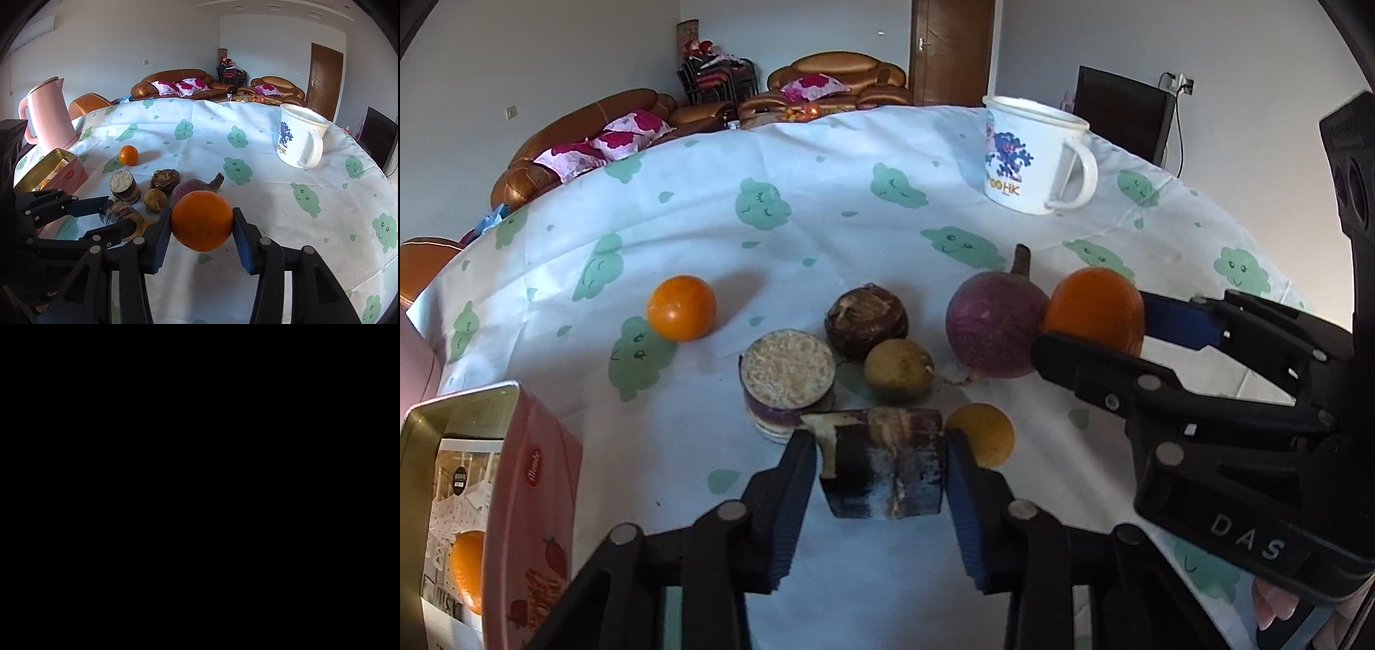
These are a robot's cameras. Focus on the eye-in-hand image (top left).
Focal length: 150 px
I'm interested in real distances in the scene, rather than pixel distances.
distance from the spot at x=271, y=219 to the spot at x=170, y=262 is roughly 12.2 centimetres
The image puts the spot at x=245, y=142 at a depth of 30.5 centimetres.
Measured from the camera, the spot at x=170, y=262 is 12.7 centimetres away.
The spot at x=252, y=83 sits 315.8 centimetres from the camera.
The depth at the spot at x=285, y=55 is 255.6 centimetres.
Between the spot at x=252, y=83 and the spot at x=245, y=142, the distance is 373.6 centimetres.
